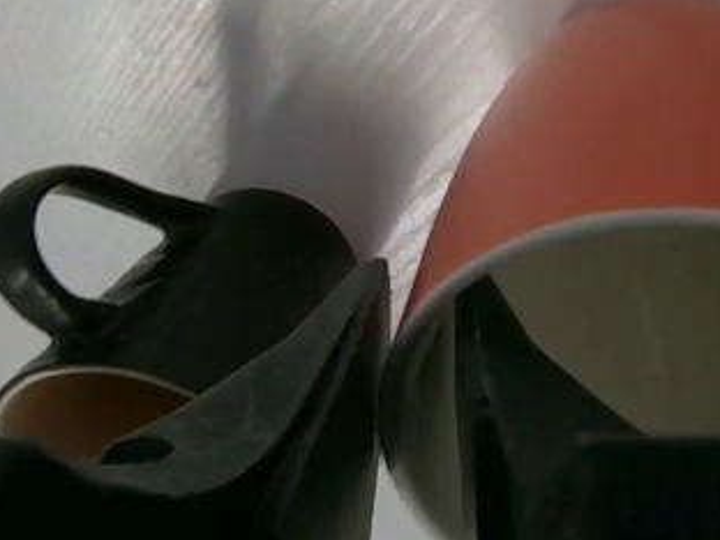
1. Guess how far the brown mug at pixel 192,294 is from the lens.
Roughly 196 mm from the viewpoint.
2. How far away does the orange mug at pixel 688,155 sit from the point where this was shot?
106 mm or so.
3. In this photo, does pixel 414,245 lie less than 580 mm from the point the shot was taken from? Yes or no?
Yes
4. Pixel 86,105 from the brown mug at pixel 192,294, distance?
Estimated: 70 mm.
